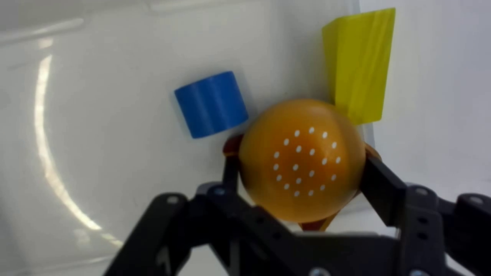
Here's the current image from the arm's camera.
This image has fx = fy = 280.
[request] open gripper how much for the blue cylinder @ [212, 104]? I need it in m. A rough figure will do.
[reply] 0.03 m
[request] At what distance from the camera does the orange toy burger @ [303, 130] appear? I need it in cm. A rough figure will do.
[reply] 14 cm
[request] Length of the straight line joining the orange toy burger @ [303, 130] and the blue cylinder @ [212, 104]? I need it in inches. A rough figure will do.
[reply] 2 in
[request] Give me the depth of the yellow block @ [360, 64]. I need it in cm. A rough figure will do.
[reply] 14 cm
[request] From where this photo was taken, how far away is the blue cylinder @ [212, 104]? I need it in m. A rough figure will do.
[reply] 0.14 m
